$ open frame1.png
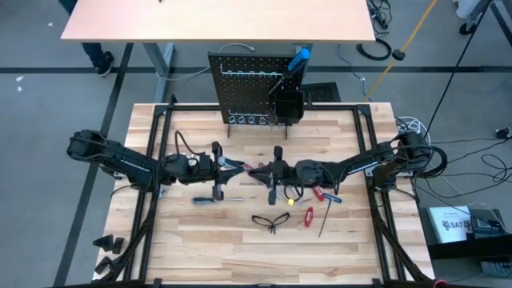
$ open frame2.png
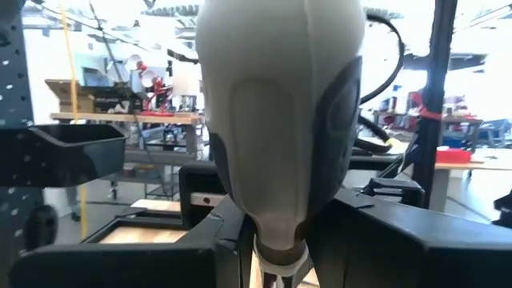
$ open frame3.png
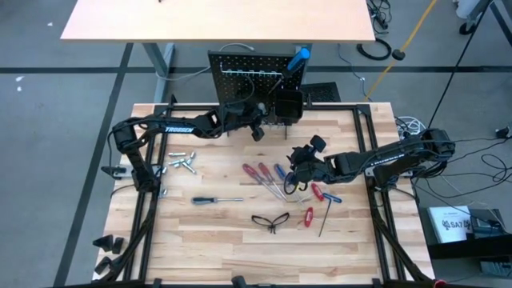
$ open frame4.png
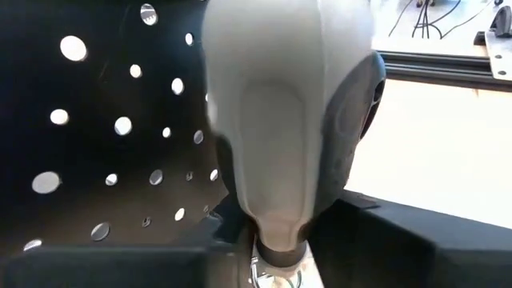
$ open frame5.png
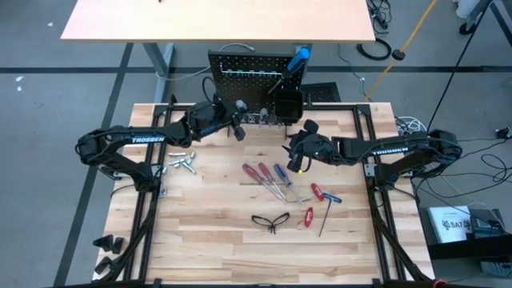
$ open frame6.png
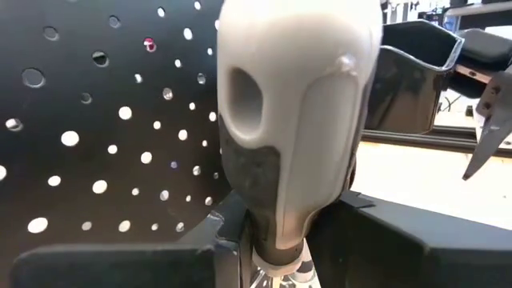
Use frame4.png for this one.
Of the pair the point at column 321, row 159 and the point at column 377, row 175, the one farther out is the point at column 377, row 175.
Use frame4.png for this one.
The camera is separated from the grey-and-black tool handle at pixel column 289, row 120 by 5.8 centimeters.
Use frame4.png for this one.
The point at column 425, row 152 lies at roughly 32.0 centimeters from the camera.
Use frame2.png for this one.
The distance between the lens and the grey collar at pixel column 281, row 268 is 9.2 centimeters.
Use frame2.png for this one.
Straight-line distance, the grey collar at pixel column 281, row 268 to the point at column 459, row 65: 518.2 centimeters.
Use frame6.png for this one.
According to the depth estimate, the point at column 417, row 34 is 20.3 centimeters from the camera.
